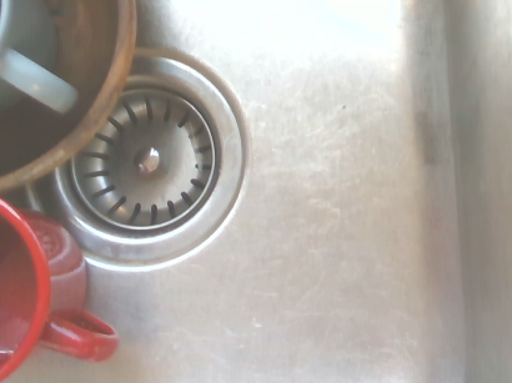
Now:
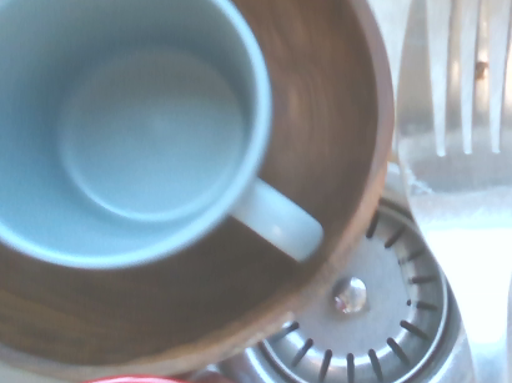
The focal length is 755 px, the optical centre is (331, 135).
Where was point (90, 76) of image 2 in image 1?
out of view
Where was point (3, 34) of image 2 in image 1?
out of view
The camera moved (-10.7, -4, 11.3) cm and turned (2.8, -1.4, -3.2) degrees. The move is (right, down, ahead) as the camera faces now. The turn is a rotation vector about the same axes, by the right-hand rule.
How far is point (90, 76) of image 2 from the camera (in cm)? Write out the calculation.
In image 1: out of view, so can't triangulate
Estimated depth ≈ 26.7 cm
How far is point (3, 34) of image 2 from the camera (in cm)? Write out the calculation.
In image 1: out of view, so can't triangulate
Estimated depth ≈ 22.5 cm
